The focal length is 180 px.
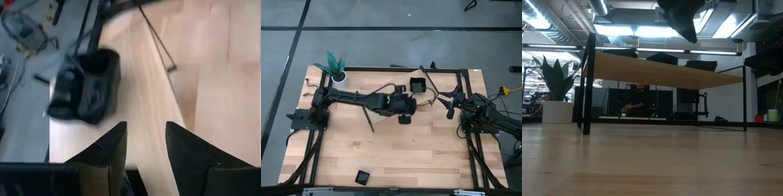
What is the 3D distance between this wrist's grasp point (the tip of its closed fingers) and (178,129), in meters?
0.03

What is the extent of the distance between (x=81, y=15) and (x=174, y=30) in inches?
98.70

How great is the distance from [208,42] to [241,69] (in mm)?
82

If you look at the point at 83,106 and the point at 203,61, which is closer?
the point at 83,106

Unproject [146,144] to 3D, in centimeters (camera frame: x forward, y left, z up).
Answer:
(19.1, -1.7, -5.1)

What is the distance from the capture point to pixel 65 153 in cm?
23.8

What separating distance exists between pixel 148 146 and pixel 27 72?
3.18 m

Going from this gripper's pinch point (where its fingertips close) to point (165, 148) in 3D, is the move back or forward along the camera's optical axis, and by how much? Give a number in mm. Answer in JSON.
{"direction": "forward", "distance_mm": 69}

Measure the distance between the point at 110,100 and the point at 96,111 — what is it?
0.064ft

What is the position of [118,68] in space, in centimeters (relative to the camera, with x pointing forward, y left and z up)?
(20.9, 1.5, 3.5)

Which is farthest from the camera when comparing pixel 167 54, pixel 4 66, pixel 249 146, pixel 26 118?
pixel 4 66

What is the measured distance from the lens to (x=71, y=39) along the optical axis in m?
2.46

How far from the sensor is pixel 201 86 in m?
0.32

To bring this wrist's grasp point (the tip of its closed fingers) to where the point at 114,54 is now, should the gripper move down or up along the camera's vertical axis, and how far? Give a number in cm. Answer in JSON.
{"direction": "up", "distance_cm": 7.0}

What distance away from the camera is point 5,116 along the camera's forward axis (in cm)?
273.3

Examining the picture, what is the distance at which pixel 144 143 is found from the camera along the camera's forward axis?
192 millimetres

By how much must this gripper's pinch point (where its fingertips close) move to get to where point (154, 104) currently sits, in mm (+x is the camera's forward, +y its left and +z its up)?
(89, -17, 13)

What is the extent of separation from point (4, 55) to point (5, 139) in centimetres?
202.7

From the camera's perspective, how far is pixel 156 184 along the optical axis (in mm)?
174

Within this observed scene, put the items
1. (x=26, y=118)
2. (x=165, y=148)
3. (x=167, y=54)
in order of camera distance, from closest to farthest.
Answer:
(x=165, y=148) → (x=167, y=54) → (x=26, y=118)

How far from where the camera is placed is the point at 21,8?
3.95 metres

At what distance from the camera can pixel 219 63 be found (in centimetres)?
31.2

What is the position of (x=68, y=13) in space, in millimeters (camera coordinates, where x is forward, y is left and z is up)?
(2782, 978, 1338)

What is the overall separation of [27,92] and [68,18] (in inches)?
51.02

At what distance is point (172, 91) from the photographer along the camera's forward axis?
191mm

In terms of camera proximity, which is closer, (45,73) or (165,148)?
(165,148)

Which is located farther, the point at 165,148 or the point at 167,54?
the point at 167,54
